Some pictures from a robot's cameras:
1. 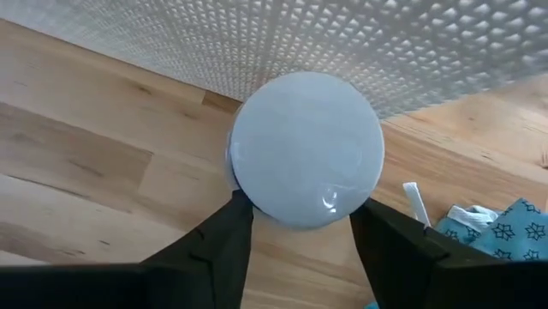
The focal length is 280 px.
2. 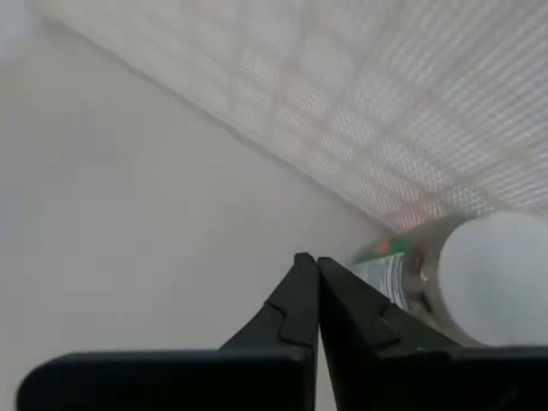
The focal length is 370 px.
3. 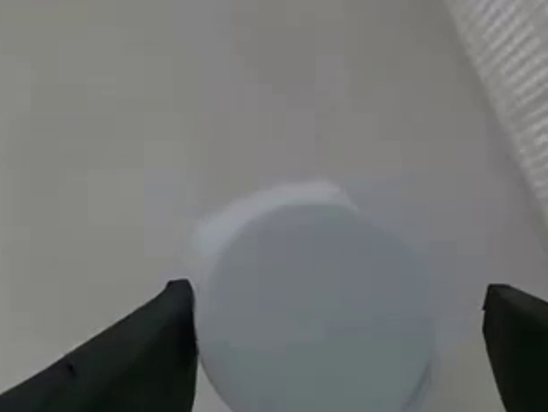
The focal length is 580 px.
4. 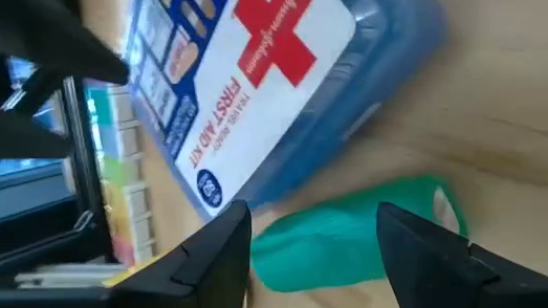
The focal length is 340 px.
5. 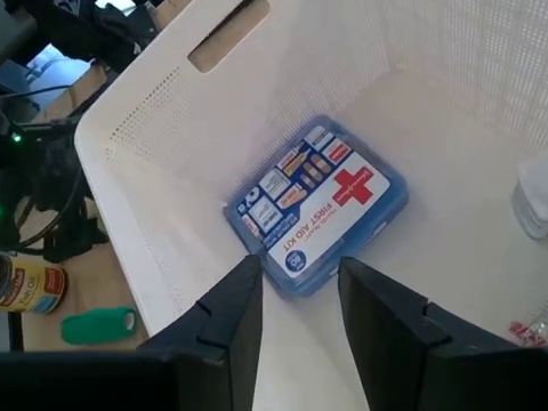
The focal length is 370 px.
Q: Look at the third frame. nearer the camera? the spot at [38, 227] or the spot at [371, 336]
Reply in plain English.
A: The spot at [371, 336] is closest.
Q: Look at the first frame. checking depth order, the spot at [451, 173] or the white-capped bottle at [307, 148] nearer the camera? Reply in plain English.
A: The white-capped bottle at [307, 148] is closer to the camera.
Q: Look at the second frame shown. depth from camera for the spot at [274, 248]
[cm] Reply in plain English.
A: I'd say 23.6cm.
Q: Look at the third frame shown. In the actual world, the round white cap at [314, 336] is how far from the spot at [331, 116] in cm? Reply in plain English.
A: That's roughly 9.7cm.
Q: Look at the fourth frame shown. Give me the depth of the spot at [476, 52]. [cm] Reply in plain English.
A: Approximately 11.8cm.
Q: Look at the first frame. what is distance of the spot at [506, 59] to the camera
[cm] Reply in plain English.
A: Close to 7.1cm.
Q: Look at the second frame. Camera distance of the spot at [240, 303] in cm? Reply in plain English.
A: Approximately 22.5cm.
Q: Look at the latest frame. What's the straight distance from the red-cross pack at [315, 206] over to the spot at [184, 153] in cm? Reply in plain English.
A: About 13.4cm.
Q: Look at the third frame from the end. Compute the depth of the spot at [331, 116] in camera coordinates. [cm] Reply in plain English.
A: The camera is 18.1cm from the spot at [331, 116].
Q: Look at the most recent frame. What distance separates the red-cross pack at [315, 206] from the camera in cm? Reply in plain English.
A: Its depth is about 36.0cm.
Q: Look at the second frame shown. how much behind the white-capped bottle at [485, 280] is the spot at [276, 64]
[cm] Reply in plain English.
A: The gap is 3.2cm.
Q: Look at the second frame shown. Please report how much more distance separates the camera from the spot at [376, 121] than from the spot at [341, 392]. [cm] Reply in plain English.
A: The spot at [376, 121] sits 9.3cm further back.
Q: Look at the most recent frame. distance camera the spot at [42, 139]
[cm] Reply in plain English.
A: 62.5cm.
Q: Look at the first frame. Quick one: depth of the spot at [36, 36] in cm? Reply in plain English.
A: It's 19.8cm away.
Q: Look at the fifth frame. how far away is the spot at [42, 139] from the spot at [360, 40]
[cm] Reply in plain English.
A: Best guess: 54.5cm.
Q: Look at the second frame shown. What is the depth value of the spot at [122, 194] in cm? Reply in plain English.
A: About 23.3cm.
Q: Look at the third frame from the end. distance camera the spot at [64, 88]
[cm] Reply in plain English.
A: It's about 18.2cm away.
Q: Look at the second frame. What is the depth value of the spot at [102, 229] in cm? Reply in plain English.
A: It's roughly 22.6cm from the lens.
